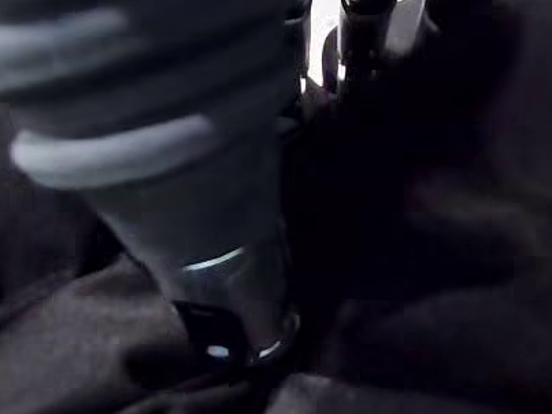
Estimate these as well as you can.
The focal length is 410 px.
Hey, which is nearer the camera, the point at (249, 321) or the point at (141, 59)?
The point at (141, 59), I think.
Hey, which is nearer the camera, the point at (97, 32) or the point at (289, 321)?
The point at (97, 32), I think.
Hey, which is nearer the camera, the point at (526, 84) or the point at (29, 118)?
The point at (29, 118), I think.
